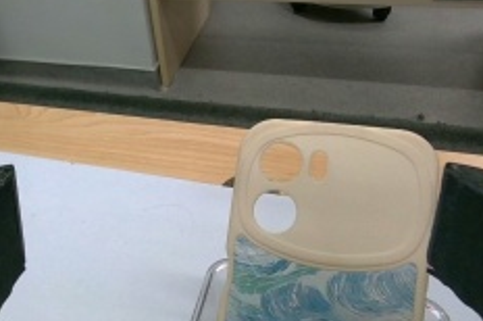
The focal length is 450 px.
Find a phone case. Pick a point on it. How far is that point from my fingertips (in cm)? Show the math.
Where the fingertips would meet: pixel (221, 179), depth ~ 11.2 cm
Phone case: pixel (323, 269), depth ~ 18.5 cm
Forward = object depth - fingertip depth = 18.5 - 11.2 = 7.3 cm
Right of the fingertips ~ 4.7 cm
Down from the fingertips ~ 4.1 cm
Total distance = sqrt(forward**2 + right**2 + down**2) = sqrt(7.3**2 + 4.7**2 + 4.1**2) = 9.6 cm
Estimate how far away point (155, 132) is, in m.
0.441
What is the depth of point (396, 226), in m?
0.179
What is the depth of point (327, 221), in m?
0.186
